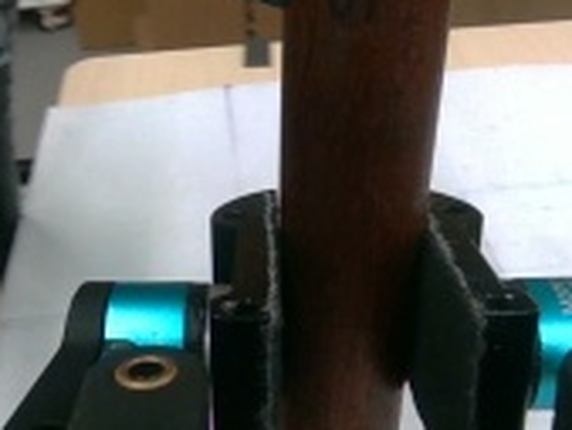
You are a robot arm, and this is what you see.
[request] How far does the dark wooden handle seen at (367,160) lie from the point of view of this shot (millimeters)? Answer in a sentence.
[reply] Measured from the camera, the dark wooden handle seen at (367,160) is 75 mm away.
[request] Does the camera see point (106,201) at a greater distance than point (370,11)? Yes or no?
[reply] Yes
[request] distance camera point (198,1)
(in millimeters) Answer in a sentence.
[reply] The z-distance from the camera to point (198,1) is 1456 mm.
